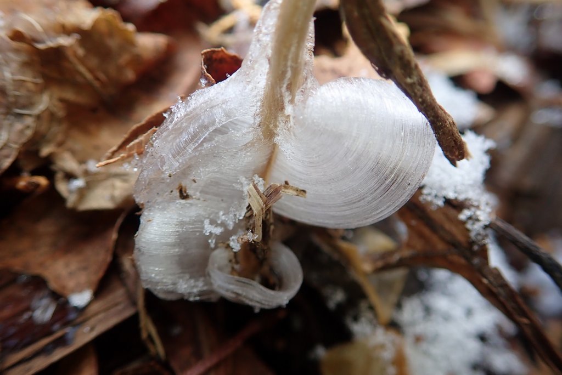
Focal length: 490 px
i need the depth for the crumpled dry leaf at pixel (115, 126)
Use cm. 10.0 centimeters
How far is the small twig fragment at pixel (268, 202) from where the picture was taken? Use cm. 6.9 centimeters
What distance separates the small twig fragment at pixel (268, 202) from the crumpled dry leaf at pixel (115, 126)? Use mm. 47 millimeters
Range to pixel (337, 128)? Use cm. 6.9 centimeters
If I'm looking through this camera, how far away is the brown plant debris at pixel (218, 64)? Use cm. 7.9 centimeters
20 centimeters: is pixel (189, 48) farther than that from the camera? No
